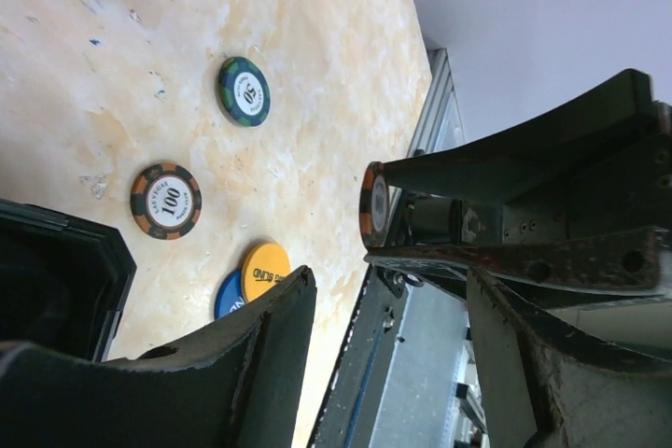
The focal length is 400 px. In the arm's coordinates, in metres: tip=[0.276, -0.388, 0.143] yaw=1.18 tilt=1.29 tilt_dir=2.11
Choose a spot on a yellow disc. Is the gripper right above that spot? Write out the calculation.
Yellow disc: at (266, 263)
Going straight down, the gripper lands at: (159, 262)
Error right in the picture: about 0.075 m
Error up in the picture: about -0.006 m
Picture right, in the arm's axes = (cos(yaw), sin(yaw)) = (cos(1.18), sin(1.18)) = (0.381, 0.925)
Picture up, in the arm's axes = (-sin(yaw), cos(yaw)) = (-0.925, 0.381)
Move = error right * picture right + error up * picture up = 0.075 * (0.381, 0.925) + (-0.006) * (-0.925, 0.381) = (0.034, 0.067) m
New position = tip + move = (0.276, -0.388) + (0.034, 0.067) = (0.310, -0.321) m
Distance to move = sqrt(0.034^2 + 0.067^2) = 0.075 m
Lined up (within 0.02 m)? 0.075 >= 0.02, so no
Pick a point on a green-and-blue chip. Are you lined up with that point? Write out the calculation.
Green-and-blue chip: at (245, 93)
Going straight down, the gripper lands at: (159, 262)
Error right in the picture: about 0.049 m
Error up in the picture: about 0.101 m
Picture right, in the arm's axes = (cos(yaw), sin(yaw)) = (cos(1.18), sin(1.18)) = (0.381, 0.925)
Picture up, in the arm's axes = (-sin(yaw), cos(yaw)) = (-0.925, 0.381)
Move = error right * picture right + error up * picture up = 0.049 * (0.381, 0.925) + 0.101 * (-0.925, 0.381) = (-0.075, 0.084) m
New position = tip + move = (0.276, -0.388) + (-0.075, 0.084) = (0.201, -0.304) m
Distance to move = sqrt((-0.075)^2 + 0.084^2) = 0.113 m
Lined up (within 0.02 m)? 0.113 >= 0.02, so no
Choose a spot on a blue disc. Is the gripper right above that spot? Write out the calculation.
Blue disc: at (225, 296)
Going straight down, the gripper lands at: (159, 262)
Error right in the picture: about 0.042 m
Error up in the picture: about -0.024 m
Picture right, in the arm's axes = (cos(yaw), sin(yaw)) = (cos(1.18), sin(1.18)) = (0.381, 0.925)
Picture up, in the arm's axes = (-sin(yaw), cos(yaw)) = (-0.925, 0.381)
Move = error right * picture right + error up * picture up = 0.042 * (0.381, 0.925) + (-0.024) * (-0.925, 0.381) = (0.038, 0.030) m
New position = tip + move = (0.276, -0.388) + (0.038, 0.030) = (0.314, -0.358) m
Distance to move = sqrt(0.038^2 + 0.030^2) = 0.048 m
Lined up (within 0.02 m)? 0.048 >= 0.02, so no
